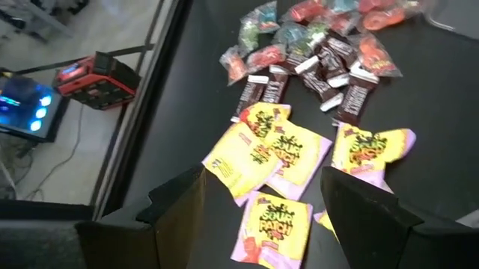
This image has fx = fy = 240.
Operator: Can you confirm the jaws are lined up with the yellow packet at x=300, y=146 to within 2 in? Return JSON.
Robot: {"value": false}
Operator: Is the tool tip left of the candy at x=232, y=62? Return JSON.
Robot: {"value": false}
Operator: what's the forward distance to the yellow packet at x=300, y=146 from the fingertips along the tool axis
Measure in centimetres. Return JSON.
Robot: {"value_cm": 16.2}
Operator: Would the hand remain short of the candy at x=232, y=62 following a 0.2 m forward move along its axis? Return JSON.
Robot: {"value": true}
